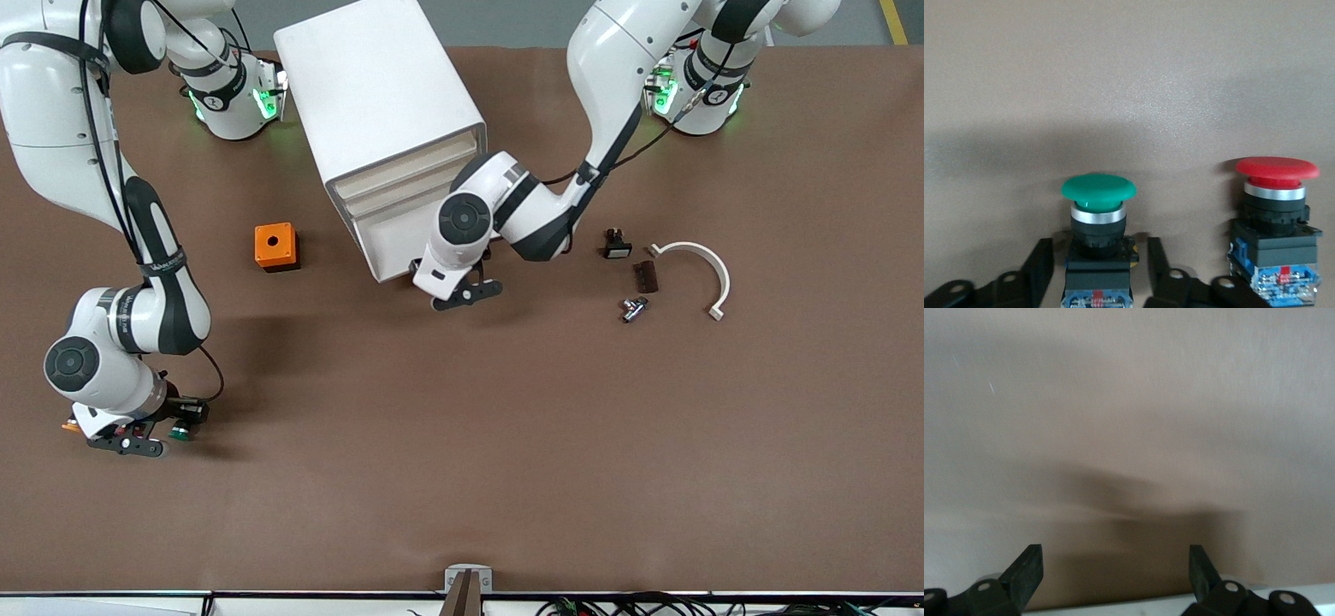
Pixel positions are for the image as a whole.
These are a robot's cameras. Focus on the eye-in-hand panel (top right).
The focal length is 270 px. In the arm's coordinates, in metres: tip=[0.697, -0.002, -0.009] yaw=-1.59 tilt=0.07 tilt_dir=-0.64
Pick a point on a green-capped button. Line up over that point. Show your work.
Green-capped button: at (1098, 193)
Spot straight below the gripper: (1099, 249)
Offset right in the picture ≈ 0.001 m
Offset up in the picture ≈ 0.042 m
Picture right, in the arm's axes = (cos(yaw), sin(yaw)) = (cos(-1.59), sin(-1.59)) = (-0.019, -1.000)
Picture up, in the arm's axes = (-sin(yaw), cos(yaw)) = (1.000, -0.019)
Move = offset right × picture right + offset up × picture up = 0.001 × (-0.019, -1.000) + 0.042 × (1.000, -0.019) = (0.042, -0.002) m
New position = tip + move = (0.697, -0.002) + (0.042, -0.002) = (0.739, -0.004) m
Length of the move = √(0.042² + (-0.002)²) = 0.042 m
Already lined up (within 0.02 m)? 0.042 ≥ 0.02, so no
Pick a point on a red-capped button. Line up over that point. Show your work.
Red-capped button: at (1277, 213)
Spot straight below the gripper: (1099, 249)
Offset right in the picture ≈ 0.092 m
Offset up in the picture ≈ 0.030 m
Picture right, in the arm's axes = (cos(yaw), sin(yaw)) = (cos(-1.59), sin(-1.59)) = (-0.019, -1.000)
Picture up, in the arm's axes = (-sin(yaw), cos(yaw)) = (1.000, -0.019)
Move = offset right × picture right + offset up × picture up = 0.092 × (-0.019, -1.000) + 0.030 × (1.000, -0.019) = (0.028, -0.093) m
New position = tip + move = (0.697, -0.002) + (0.028, -0.093) = (0.725, -0.095) m
Length of the move = √(0.028² + (-0.093)²) = 0.097 m
Already lined up (within 0.02 m)? 0.097 ≥ 0.02, so no
